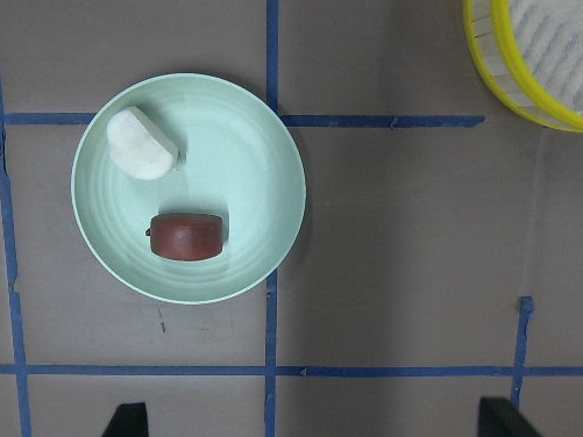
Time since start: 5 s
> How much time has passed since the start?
5 seconds have passed since the start.
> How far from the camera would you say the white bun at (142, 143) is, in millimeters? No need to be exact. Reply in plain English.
The camera is 449mm from the white bun at (142, 143).
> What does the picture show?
A pale green plate holding a white object and a reddish-brown object sits on a grey surface marked with blue tape, with part of a yellow-rimmed basket at the top right.
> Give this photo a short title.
Two objects on a plate
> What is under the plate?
A grey surface with blue tape
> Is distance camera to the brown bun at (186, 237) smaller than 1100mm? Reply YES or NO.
YES
